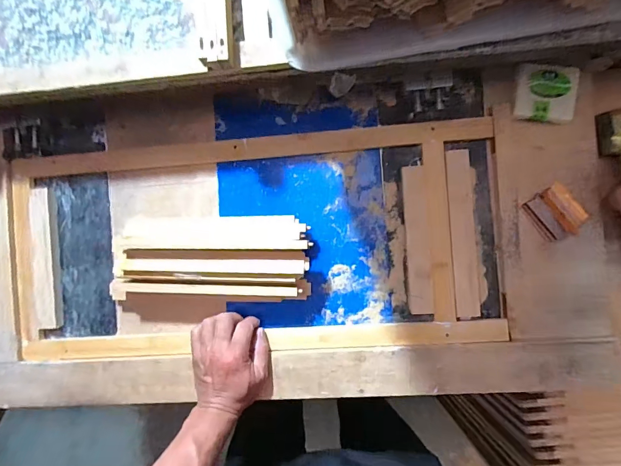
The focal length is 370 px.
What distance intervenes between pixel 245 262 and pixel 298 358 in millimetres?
153

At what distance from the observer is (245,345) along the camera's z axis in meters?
0.474

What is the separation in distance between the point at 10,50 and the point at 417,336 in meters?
0.645

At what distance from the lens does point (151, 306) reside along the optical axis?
53.5cm

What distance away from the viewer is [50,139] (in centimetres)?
55.5

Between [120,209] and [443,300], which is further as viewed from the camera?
[120,209]

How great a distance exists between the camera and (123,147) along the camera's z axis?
0.556 metres

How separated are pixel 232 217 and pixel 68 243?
254 mm

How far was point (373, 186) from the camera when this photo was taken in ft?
1.691

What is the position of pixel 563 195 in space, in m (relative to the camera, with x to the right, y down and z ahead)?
(0.337, -0.050, 0.488)

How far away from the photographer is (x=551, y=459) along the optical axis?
589 mm

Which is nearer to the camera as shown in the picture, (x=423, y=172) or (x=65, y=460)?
(x=423, y=172)

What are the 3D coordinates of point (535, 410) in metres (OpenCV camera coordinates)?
(0.358, 0.284, 0.584)

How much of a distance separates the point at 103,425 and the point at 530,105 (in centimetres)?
171.8

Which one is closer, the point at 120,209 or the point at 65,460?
the point at 120,209

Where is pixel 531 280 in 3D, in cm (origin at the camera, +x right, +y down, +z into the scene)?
(29.3, 6.3, 48.6)

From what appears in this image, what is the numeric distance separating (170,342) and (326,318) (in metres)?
0.230

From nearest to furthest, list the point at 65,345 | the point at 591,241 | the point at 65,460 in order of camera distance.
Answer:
the point at 591,241 < the point at 65,345 < the point at 65,460

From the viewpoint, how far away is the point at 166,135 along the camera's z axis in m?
0.538

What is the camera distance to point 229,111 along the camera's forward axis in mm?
526

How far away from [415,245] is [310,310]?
17.4 centimetres

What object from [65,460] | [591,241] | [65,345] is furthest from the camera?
[65,460]

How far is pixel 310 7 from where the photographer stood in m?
0.335
